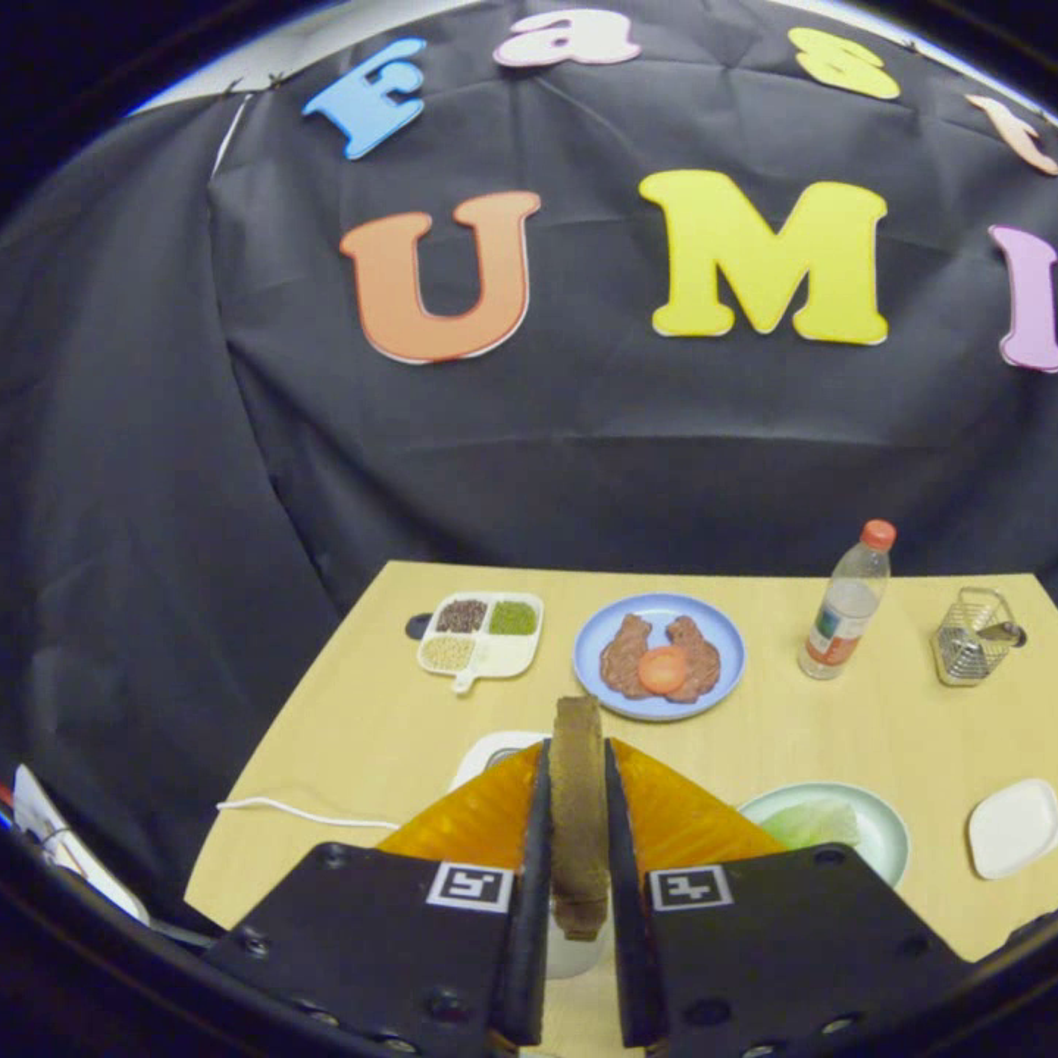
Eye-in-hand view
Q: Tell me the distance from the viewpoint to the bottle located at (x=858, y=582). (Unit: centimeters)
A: 41.0 cm from the camera.
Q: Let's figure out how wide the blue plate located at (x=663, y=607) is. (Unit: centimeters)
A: 20.1 cm
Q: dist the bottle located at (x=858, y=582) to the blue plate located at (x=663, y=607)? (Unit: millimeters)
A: I get 262 mm.
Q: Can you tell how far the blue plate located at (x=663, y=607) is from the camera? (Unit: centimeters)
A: Maybe 60.4 cm.
